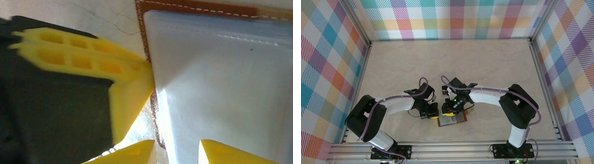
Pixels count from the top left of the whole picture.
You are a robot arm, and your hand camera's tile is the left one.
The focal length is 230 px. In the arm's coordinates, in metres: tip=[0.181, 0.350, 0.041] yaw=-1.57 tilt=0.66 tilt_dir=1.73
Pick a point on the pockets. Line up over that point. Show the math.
Pockets: pixel (233, 94)
Going straight down, the gripper lands at: (198, 127)
Error right in the picture ≈ 0.014 m
Error up in the picture ≈ 0.026 m
Picture right, in the arm's axes = (cos(yaw), sin(yaw)) = (cos(-1.57), sin(-1.57)) = (0.001, -1.000)
Picture up, in the arm's axes = (-sin(yaw), cos(yaw)) = (1.000, 0.001)
Move = error right × picture right + error up × picture up = 0.014 × (0.001, -1.000) + 0.026 × (1.000, 0.001) = (0.026, -0.014) m
New position = tip + move = (0.181, 0.350) + (0.026, -0.014) = (0.207, 0.336) m
Distance to move = √(0.026² + (-0.014)²) = 0.030 m
Lined up before the move (within 0.02 m)? 0.030 ≥ 0.02, so no
